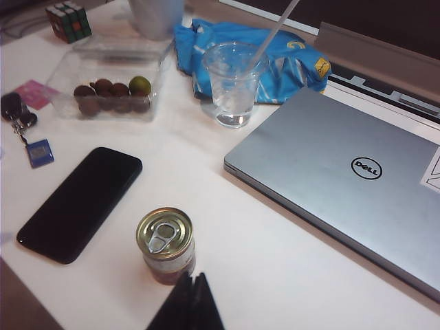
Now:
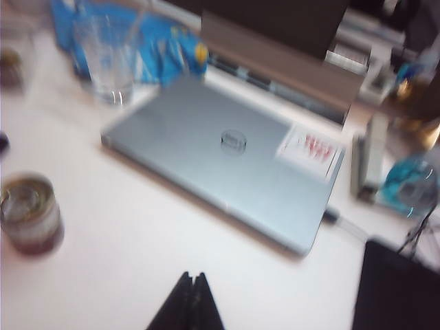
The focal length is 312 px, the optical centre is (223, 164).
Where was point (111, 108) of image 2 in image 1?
[231, 131]
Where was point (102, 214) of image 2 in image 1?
[228, 245]
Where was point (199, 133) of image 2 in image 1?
[324, 158]
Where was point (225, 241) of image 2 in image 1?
[363, 290]
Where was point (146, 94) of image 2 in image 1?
[265, 115]
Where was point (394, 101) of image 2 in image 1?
out of view
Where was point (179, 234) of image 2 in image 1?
[309, 275]
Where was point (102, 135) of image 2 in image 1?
[226, 162]
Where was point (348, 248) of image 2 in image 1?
out of view
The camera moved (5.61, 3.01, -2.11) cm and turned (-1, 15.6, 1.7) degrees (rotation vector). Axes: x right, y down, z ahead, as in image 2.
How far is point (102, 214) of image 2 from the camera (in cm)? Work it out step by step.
Same point in image 1: (228, 245)
Lens distortion: small
Without the rotation = (228, 245) rotated by (1, -15.6, -1.7) degrees = (144, 243)
Parallax in x = 144 − 102 = 42 px
Pixels from centre = 144 − 223 = -79 px
Depth = (focal length × move right − pixels from centre × move ahead) ÷ parallax = (312 × 5.61 − (-79) × (-2.11)) ÷ 42 = (1750.32 − 166.69) ÷ 42 = 1583.63 ÷ 42 = 37.7 cm
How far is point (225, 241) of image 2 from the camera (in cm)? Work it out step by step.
Same point in image 1: (363, 290)
Lens distortion: small
Without the rotation = (363, 290) rotated by (1, -15.6, -1.7) degrees = (273, 271)
Parallax in x = 273 − 225 = 48 px
Pixels from centre = 273 − 223 = 50 px
Depth = (focal length × move right − pixels from centre × move ahead) ÷ parallax = (312 × 5.61 − 50 × (-2.11)) ÷ 48 = (1750.32 − (-105.5)) ÷ 48 = 1855.82 ÷ 48 = 38.7 cm
